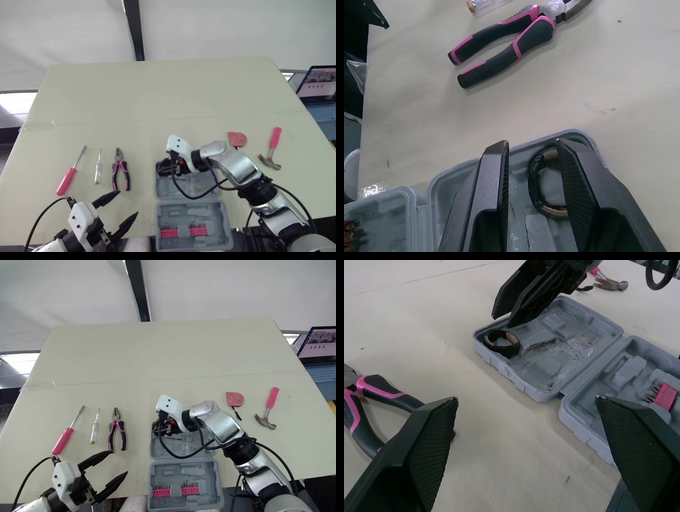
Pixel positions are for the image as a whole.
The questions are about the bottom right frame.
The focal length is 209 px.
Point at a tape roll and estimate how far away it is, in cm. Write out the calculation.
Location: (502, 348)
Edge pixels: (487, 334), (519, 350)
Span in the image = √((519 - 487)² + (350 - 334)²) = 36 px
True span ≈ 4.3 cm
Distance = focal length × true span / span in the image = 209 × 4.3 / 36 = 25.0 cm
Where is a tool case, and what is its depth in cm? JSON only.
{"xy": [564, 352], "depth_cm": 26.7}
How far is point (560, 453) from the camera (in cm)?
18.4
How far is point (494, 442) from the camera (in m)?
0.185
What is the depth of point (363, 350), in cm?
24.0
